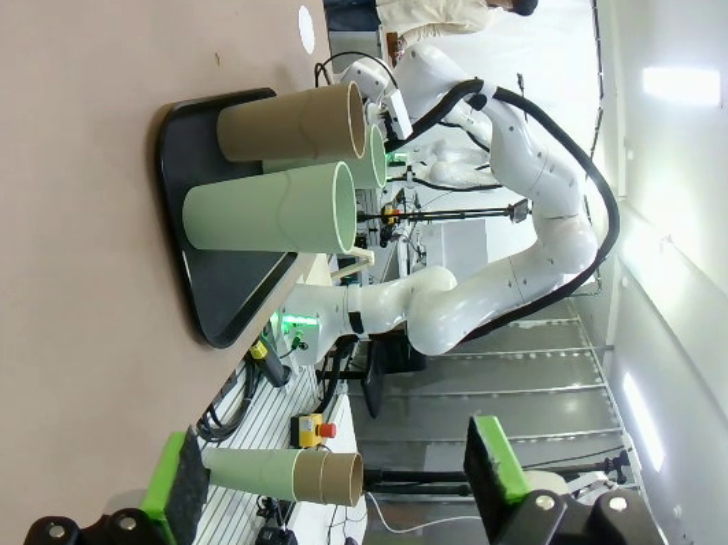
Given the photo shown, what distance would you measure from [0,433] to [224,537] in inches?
25.86

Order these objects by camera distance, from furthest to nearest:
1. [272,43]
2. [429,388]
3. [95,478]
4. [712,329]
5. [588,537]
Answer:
[429,388] > [712,329] > [272,43] > [95,478] > [588,537]

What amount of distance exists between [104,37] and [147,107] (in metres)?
0.08

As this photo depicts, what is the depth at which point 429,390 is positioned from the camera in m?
4.14

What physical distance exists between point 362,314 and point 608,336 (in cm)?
380.1

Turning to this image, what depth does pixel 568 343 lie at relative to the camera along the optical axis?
4482 millimetres

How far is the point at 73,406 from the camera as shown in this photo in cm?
30.3

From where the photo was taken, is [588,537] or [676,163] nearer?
[588,537]

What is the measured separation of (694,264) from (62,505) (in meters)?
3.06

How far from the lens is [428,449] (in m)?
3.64

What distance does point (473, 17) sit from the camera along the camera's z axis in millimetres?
2064

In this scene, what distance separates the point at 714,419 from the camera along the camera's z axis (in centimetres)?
218.9

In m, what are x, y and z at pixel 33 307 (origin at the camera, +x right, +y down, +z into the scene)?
(-0.214, 0.024, 0.274)

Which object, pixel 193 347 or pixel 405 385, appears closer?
pixel 193 347

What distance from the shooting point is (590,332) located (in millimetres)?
4492

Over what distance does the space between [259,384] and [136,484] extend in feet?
2.00

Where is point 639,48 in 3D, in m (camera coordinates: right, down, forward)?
(1.881, -1.495, 2.770)

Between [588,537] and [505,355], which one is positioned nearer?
[588,537]

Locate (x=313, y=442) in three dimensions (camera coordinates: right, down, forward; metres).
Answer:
(-0.110, 0.382, 1.065)

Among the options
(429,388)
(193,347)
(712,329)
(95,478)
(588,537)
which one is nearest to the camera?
(588,537)

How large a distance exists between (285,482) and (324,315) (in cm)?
42.3

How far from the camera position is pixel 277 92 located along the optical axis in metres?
0.73

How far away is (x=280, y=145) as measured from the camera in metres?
0.50
